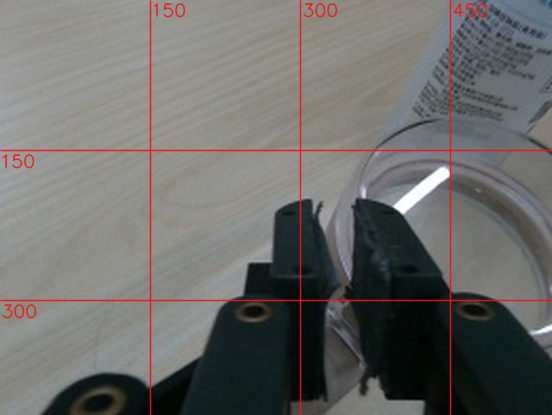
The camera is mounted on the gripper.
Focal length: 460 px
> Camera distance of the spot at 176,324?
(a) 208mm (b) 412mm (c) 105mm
(a)
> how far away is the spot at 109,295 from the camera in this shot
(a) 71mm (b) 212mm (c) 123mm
(b)
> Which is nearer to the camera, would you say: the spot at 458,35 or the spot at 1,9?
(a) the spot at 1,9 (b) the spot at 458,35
(b)
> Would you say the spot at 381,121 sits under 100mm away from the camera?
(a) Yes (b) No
(b)
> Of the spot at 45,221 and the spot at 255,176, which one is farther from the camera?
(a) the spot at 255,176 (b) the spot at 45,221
(a)
